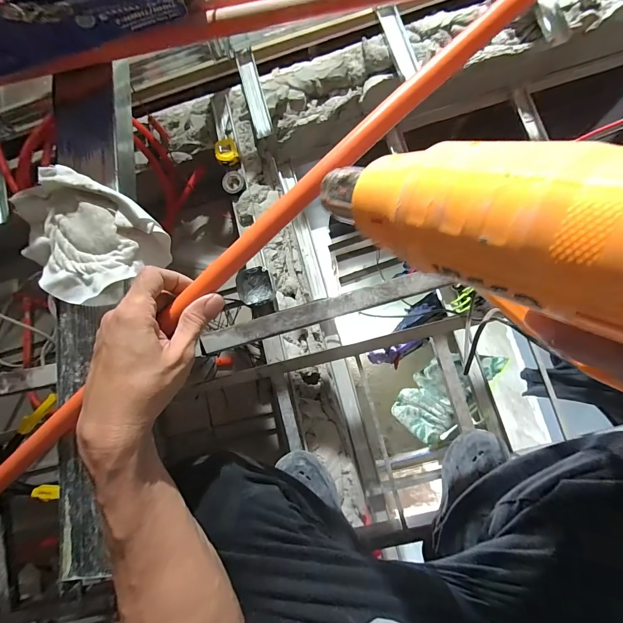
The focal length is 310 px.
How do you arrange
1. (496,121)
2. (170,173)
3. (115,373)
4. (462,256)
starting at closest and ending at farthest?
1. (462,256)
2. (115,373)
3. (170,173)
4. (496,121)

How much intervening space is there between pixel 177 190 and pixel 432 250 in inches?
42.17

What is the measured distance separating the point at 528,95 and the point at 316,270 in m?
0.921

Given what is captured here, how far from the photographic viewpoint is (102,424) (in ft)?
0.711

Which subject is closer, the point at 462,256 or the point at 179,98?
the point at 462,256

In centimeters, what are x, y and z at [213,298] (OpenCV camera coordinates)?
(-8.8, -1.1, 27.9)

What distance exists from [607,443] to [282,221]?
14.91 inches

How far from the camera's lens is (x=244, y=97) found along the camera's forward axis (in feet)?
3.062

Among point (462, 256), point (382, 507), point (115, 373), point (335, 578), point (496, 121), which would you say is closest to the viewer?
point (462, 256)

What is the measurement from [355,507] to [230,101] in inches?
46.95

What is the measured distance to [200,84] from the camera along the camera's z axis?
111.7 cm

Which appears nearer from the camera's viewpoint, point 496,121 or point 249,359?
point 249,359

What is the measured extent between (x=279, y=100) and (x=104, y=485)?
104.4 cm

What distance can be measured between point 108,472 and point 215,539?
128 mm

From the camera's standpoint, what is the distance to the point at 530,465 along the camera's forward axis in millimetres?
408

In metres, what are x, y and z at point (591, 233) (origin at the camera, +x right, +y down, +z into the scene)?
(0.095, -0.026, 0.106)

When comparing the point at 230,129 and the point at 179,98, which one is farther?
the point at 179,98

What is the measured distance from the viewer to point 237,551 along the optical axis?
0.289 metres

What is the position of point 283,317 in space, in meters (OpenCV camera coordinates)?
(-0.032, 0.007, 0.353)

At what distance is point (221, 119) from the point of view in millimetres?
948

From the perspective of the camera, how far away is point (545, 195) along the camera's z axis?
115 mm

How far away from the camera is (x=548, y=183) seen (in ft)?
0.377

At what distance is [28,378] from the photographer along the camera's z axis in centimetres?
36.9
